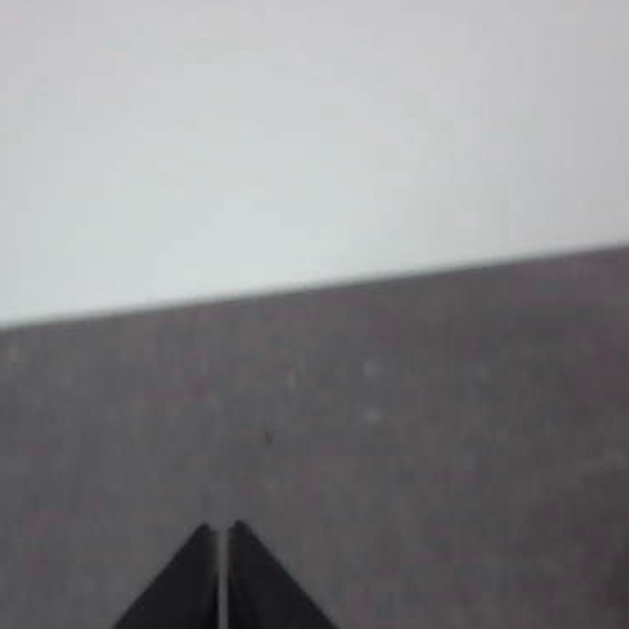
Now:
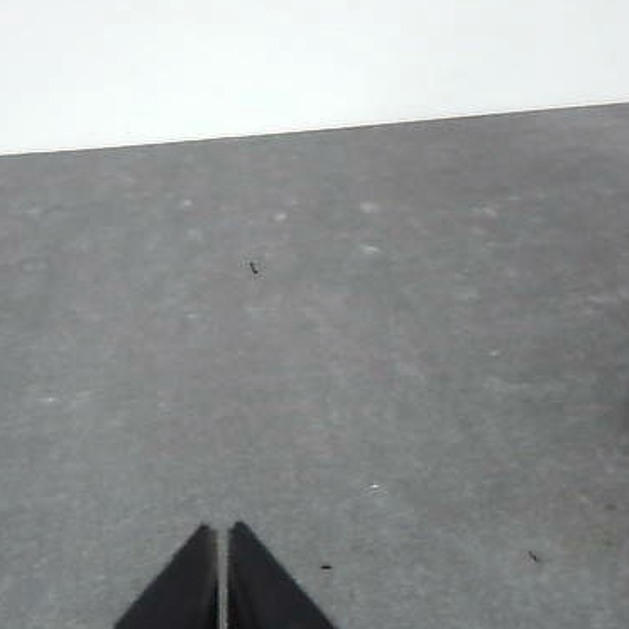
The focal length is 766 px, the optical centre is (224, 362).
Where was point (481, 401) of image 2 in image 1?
[479, 577]
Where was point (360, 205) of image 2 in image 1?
[364, 367]
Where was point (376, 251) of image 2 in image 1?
[379, 416]
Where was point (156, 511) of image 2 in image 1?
out of view
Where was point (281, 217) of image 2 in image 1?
[292, 381]
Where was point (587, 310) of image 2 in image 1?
[574, 477]
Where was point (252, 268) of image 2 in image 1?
[267, 437]
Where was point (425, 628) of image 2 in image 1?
out of view
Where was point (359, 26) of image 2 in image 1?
[353, 197]
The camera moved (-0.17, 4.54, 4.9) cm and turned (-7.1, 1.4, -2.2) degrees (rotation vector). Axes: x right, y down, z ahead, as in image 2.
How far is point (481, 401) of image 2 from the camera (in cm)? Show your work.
Match in image 1: (479, 577)
Lens distortion: small
With the camera's turn undone = (479, 577) rotated by (7.1, -1.4, 2.2) degrees = (445, 485)
Parallax in y = 485 - 401 = 84 px
Pixels from centre = 485 - 362 = 123 px
Depth = (focal length · move down - pixels from centre · move ahead) / parallax = (766 · 4.54 - 123 · 4.9) / 84 = (3477.64 - 602.7) / 84 = 2874.94 / 84 = 34.2 cm
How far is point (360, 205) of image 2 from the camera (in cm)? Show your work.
Match in image 1: (364, 367)
Lens distortion: small
With the camera's turn undone = (364, 367) rotated by (7.1, -1.4, 2.2) degrees = (347, 277)
Parallax in y = 277 - 205 = 72 px
Pixels from centre = 277 - 362 = -85 px
Depth = (focal length · move down - pixels from centre · move ahead) / parallax = (766 · 4.54 - (-85) · 4.9) / 72 = (3477.64 - (-416.5)) / 72 = 3894.14 / 72 = 54.1 cm
